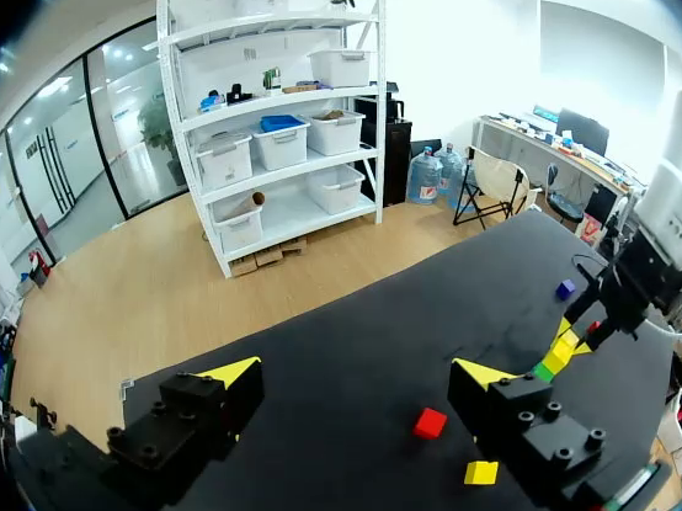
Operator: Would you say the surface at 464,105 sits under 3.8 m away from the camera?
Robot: Yep
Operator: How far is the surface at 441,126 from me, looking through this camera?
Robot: Approximately 2.12 m
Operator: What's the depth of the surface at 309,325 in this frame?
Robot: Approximately 0.40 m
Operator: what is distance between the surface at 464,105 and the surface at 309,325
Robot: Approximately 2.61 m
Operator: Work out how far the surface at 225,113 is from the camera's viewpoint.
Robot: Approximately 1.02 m
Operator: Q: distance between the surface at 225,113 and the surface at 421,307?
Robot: Approximately 1.20 m
